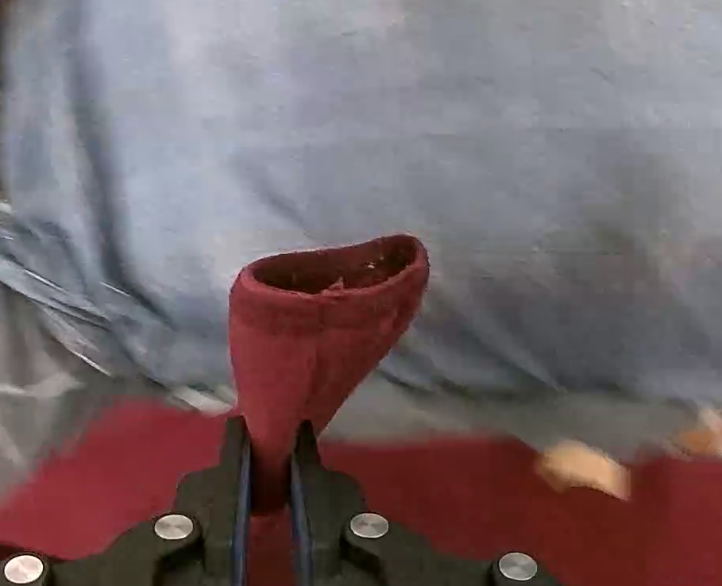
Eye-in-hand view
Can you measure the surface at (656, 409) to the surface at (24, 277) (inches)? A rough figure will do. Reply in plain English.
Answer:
Straight-line distance, the surface at (656, 409) to the surface at (24, 277): 21 inches.
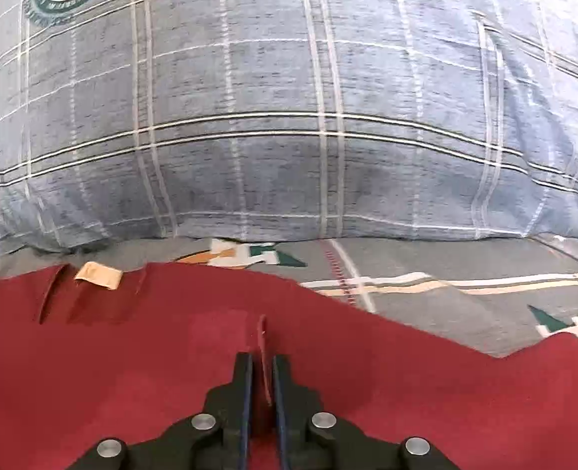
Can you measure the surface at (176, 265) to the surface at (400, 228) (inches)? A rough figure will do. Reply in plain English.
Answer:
Straight-line distance, the surface at (176, 265) to the surface at (400, 228): 8 inches.
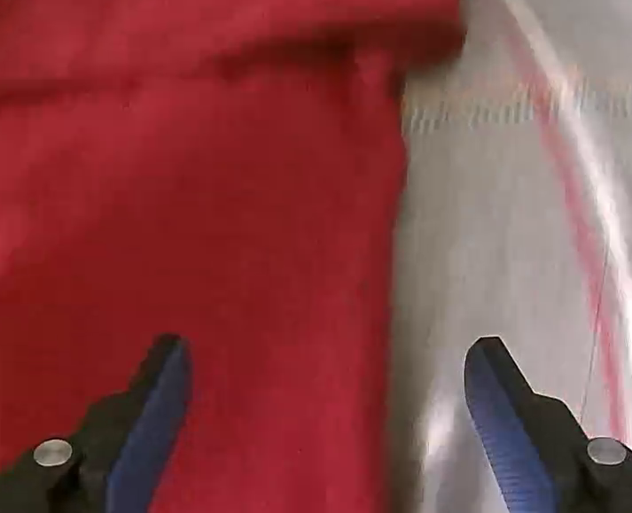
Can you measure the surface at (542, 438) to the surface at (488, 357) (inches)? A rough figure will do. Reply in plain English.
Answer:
Straight-line distance, the surface at (542, 438) to the surface at (488, 357): 1 inch.
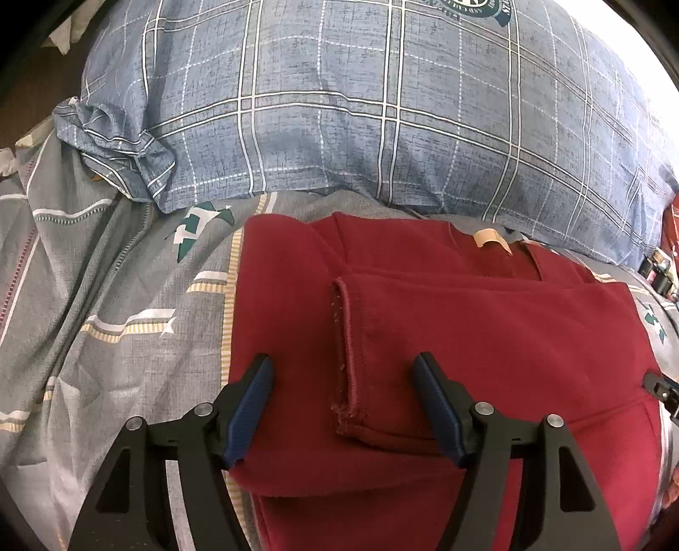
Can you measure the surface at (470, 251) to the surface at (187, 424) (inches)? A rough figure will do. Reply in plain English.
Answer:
Straight-line distance, the surface at (470, 251) to the surface at (187, 424): 9 inches.
